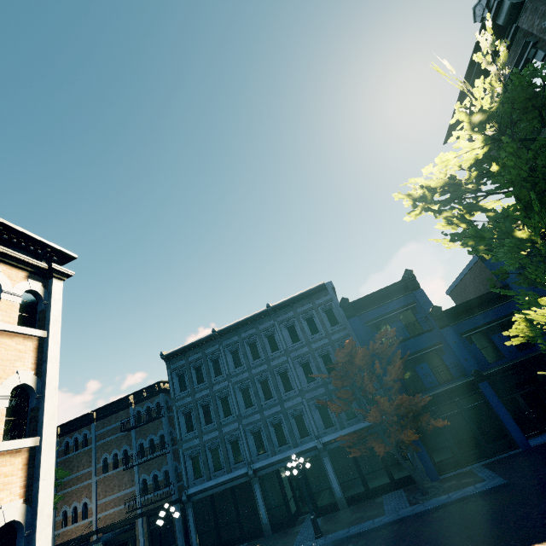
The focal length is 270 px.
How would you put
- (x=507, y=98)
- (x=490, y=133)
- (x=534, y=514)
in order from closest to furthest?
(x=507, y=98) → (x=490, y=133) → (x=534, y=514)

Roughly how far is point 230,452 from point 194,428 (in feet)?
11.2

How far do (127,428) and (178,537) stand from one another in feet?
27.2

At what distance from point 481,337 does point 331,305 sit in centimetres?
966

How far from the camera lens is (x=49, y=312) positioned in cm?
742

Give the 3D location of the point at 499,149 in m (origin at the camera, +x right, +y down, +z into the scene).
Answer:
(6.56, -3.57, 7.91)

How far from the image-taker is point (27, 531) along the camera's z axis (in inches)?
204

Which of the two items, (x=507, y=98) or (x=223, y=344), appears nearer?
(x=507, y=98)

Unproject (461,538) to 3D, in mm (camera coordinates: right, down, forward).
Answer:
(6716, 9445, 9703)

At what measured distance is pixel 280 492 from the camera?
17.5 meters

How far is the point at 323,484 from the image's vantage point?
16969 mm

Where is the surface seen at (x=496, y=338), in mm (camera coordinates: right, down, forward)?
(13905, 4068, 17016)

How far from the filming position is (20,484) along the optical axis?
17.7ft

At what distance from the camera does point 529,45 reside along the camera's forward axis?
9.45 meters

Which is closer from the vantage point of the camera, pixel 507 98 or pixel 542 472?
pixel 507 98

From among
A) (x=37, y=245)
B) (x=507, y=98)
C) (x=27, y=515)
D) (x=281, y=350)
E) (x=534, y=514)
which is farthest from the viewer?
(x=281, y=350)

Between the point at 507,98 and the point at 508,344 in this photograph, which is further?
the point at 508,344

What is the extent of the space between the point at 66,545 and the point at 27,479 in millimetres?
25104

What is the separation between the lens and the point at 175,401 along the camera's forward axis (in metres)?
21.7

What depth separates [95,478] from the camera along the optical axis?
72.9 feet

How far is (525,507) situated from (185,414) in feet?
64.9

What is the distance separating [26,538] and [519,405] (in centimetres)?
2232

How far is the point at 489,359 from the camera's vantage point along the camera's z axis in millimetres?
16797
